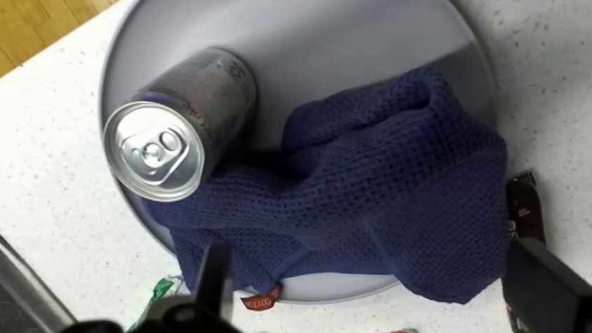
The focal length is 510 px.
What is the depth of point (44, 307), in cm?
48.7
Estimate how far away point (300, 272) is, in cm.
40.4
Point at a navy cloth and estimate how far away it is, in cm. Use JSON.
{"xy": [381, 189], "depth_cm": 25.3}
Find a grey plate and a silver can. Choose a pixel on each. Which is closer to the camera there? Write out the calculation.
Grey plate: pixel (305, 14), depth ≈ 30.7 cm
Silver can: pixel (185, 119), depth ≈ 24.0 cm
Depths: 24.0 < 30.7
Answer: silver can
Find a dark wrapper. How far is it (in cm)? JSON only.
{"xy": [528, 210], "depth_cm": 32.8}
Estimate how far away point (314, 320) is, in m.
0.438
